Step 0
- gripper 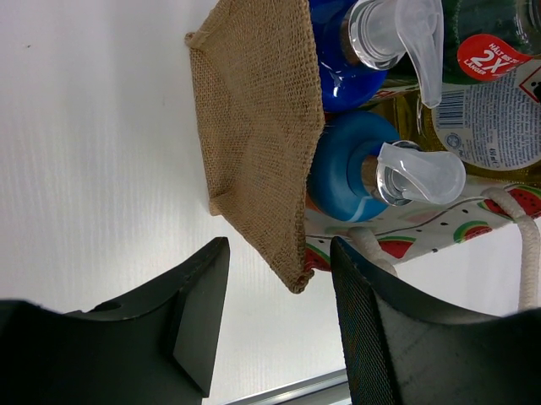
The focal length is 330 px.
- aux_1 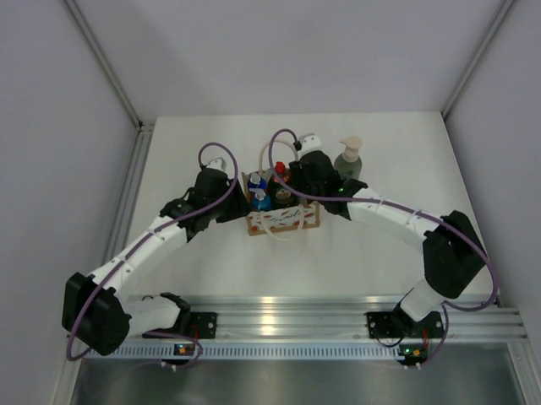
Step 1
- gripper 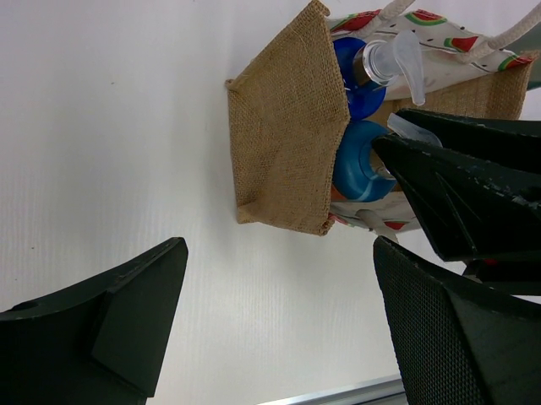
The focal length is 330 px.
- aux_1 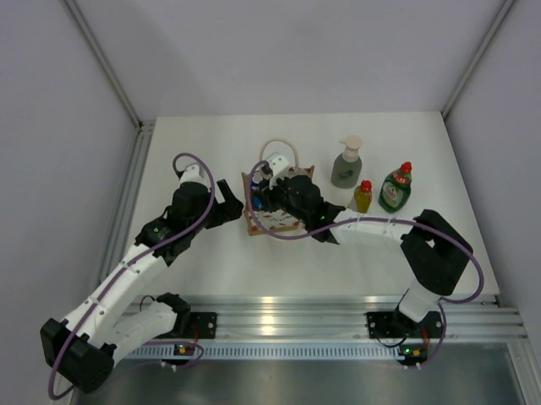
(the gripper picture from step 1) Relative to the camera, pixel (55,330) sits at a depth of 65 millimetres.
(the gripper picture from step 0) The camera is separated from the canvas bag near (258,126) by 197 millimetres.
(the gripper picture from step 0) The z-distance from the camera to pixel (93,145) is 229 millimetres.
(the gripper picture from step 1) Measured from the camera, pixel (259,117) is 291 millimetres away.
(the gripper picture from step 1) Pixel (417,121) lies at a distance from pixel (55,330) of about 185 millimetres.
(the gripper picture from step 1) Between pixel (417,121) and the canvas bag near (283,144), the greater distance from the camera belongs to the canvas bag near (283,144).
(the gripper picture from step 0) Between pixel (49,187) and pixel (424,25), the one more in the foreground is pixel (424,25).
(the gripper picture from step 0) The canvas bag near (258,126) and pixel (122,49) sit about 116 millimetres from each other.
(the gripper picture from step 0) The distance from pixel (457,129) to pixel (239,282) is 216 millimetres.
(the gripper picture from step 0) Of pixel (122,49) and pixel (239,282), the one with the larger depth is pixel (239,282).
